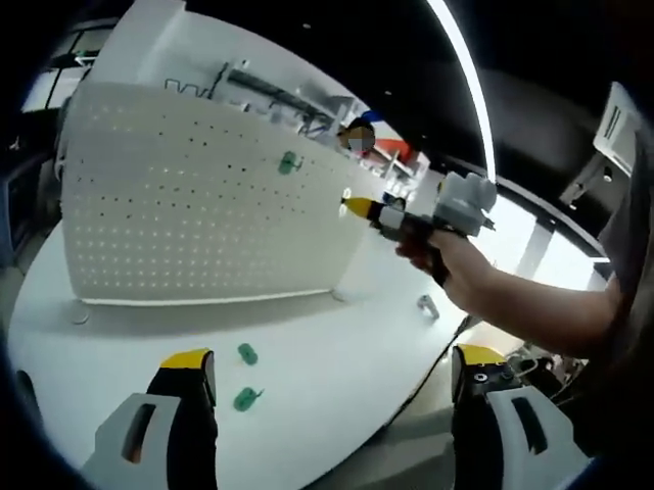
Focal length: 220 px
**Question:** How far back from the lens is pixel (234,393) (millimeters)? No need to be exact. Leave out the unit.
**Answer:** 252

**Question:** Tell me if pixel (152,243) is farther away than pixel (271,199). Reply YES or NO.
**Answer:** NO

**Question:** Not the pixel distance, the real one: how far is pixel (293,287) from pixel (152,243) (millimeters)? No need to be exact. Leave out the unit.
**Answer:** 366

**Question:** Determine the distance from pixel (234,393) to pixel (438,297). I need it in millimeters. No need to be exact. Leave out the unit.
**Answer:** 1071

